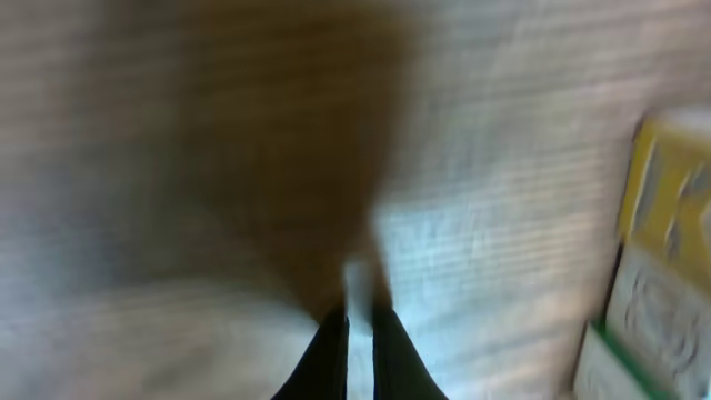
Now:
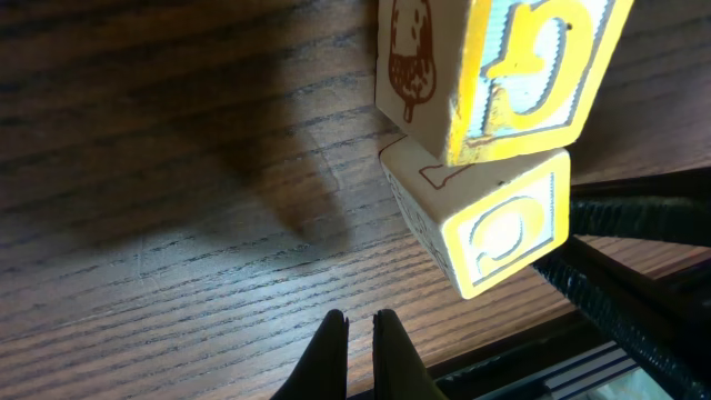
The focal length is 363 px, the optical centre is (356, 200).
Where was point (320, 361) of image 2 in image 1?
on the gripper
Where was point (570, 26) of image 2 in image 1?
out of view
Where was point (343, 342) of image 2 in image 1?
on the gripper
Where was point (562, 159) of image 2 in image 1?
out of view
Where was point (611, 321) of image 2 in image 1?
out of view
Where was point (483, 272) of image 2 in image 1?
out of view
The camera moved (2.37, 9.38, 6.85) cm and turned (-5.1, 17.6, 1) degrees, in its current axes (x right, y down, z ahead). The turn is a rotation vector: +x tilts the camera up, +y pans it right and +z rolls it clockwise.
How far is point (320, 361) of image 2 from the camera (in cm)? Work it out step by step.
In image 1: it moves with the camera, so can't triangulate
Estimated depth ≈ 6.7 cm
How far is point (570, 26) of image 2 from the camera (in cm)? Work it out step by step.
In image 1: out of view, so can't triangulate
Estimated depth ≈ 5.4 cm
